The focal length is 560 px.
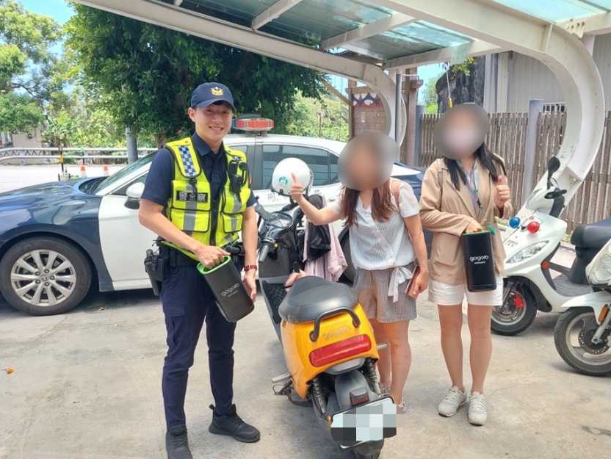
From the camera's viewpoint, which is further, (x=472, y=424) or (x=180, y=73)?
(x=180, y=73)

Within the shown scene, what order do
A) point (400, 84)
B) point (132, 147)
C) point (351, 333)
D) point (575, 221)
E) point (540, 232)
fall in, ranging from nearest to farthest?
point (351, 333) → point (540, 232) → point (575, 221) → point (400, 84) → point (132, 147)

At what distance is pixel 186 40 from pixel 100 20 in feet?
4.45

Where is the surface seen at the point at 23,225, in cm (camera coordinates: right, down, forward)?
(-240, -4, 483)

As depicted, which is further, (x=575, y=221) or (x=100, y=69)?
(x=100, y=69)

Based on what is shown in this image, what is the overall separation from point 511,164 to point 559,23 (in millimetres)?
2453

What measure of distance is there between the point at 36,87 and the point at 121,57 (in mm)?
27907

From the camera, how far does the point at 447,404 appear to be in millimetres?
3157

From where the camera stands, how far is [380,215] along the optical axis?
277 cm

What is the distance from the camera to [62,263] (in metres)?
4.98

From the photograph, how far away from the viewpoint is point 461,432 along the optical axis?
2969mm

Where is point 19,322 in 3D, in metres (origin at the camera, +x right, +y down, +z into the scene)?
(-2.46, 0.80, 4.86)

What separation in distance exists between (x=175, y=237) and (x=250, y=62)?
23.5ft

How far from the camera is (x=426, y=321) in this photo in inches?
189

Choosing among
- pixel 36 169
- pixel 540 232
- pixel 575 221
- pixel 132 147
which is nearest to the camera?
pixel 540 232

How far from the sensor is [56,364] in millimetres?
3969

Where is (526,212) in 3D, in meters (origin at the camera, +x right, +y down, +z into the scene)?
(1.82, -0.14, 4.54)

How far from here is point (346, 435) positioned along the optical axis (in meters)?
2.37

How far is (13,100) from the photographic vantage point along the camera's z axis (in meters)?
31.0

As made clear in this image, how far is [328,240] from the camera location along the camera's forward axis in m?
3.34

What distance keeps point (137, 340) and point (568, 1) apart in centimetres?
545

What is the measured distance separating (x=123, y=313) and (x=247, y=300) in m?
2.78

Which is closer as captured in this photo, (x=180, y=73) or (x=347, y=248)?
(x=347, y=248)
